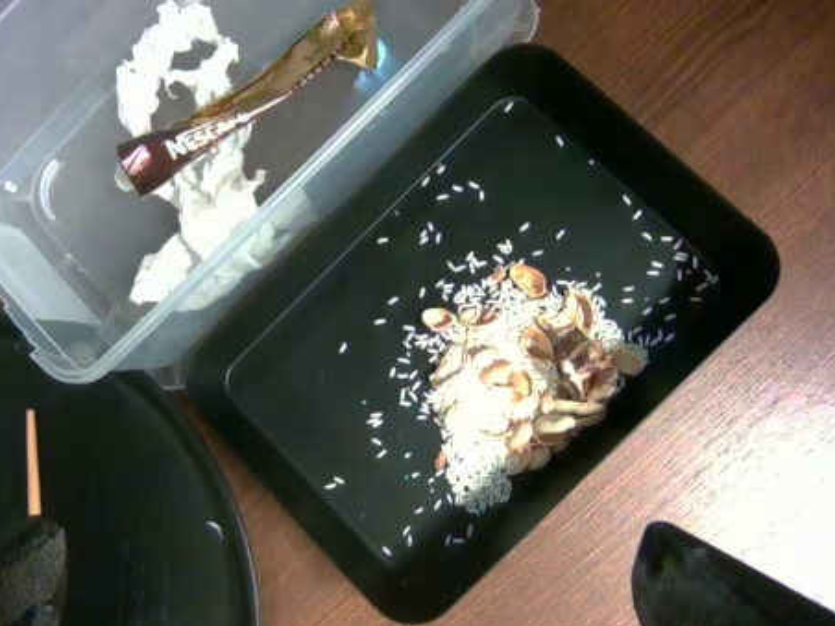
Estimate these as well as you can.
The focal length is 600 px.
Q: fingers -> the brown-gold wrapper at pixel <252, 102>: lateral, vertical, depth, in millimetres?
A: 56 millimeters to the left; 47 millimeters up; 297 millimeters forward.
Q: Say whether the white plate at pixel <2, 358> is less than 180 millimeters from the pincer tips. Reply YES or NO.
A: I don't see any white plate in this image.
